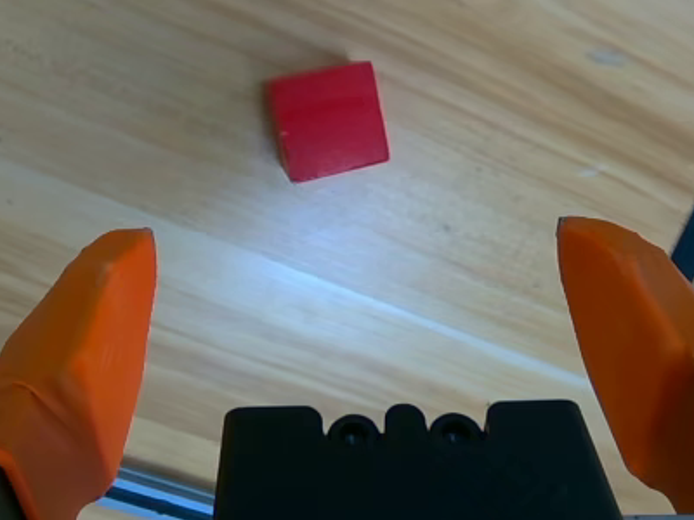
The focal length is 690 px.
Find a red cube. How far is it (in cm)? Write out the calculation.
Position in the image: (327, 113)
Opposite edges: (277, 132), (380, 110)
Size in the image = sqrt((380 - 277)^2 + (132 - 110)^2) = 105 px
Real size ≈ 4.1 cm
Distance = focal length * real size / size in the image = 690 * 4.1 / 105 = 26.9 cm
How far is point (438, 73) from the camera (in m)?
0.305
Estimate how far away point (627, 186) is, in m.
0.328
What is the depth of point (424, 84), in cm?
30.5
